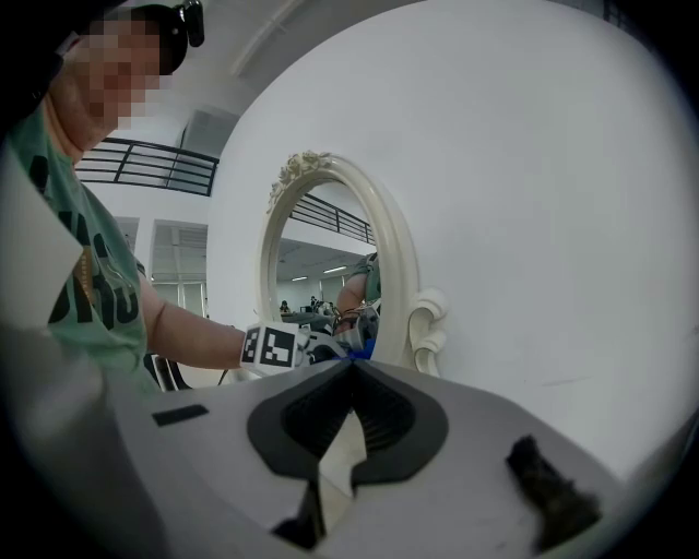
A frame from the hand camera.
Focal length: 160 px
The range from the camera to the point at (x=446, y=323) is 23.1 centimeters.
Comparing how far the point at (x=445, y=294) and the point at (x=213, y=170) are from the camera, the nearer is the point at (x=445, y=294).
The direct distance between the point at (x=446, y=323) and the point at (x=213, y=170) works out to 364.6 centimeters.
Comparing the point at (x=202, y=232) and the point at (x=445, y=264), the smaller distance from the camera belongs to the point at (x=445, y=264).
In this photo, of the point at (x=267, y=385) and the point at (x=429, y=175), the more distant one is the point at (x=429, y=175).
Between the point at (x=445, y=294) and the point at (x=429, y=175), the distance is 19.8 centimeters.
